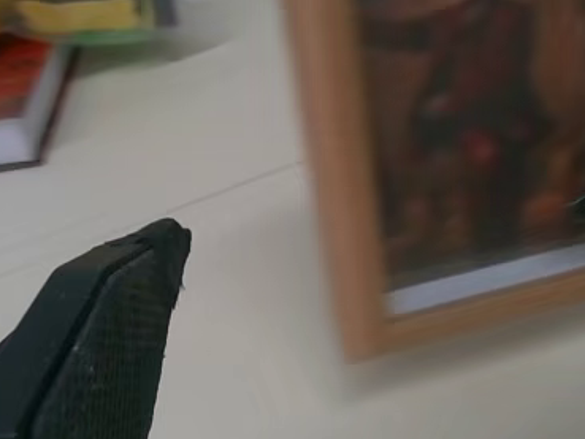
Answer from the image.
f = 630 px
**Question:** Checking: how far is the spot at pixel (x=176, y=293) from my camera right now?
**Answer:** around 10.2 cm

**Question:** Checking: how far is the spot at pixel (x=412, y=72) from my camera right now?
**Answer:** around 16.7 cm

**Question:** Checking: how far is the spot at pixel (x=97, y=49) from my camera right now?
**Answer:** around 46.8 cm

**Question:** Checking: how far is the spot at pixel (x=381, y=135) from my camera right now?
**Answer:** around 17.3 cm

